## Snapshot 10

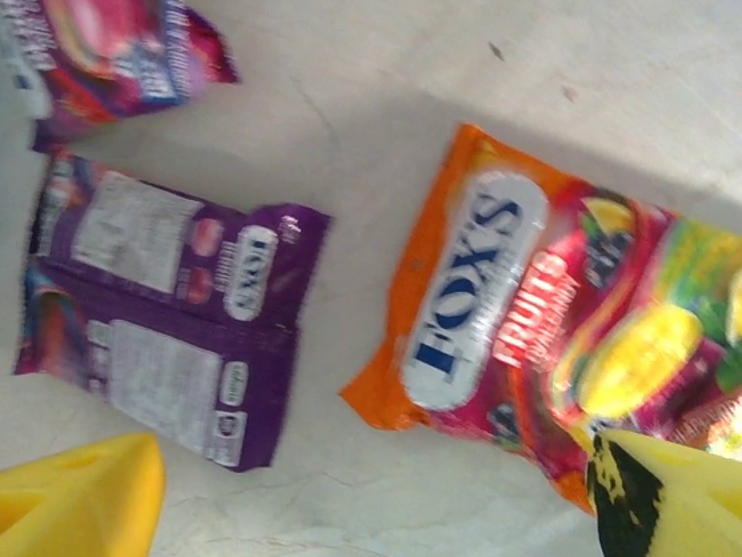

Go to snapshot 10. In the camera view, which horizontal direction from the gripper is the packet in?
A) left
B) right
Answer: B
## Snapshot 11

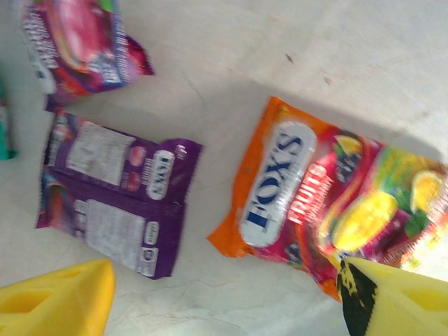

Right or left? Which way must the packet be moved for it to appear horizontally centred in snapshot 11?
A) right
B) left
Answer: B
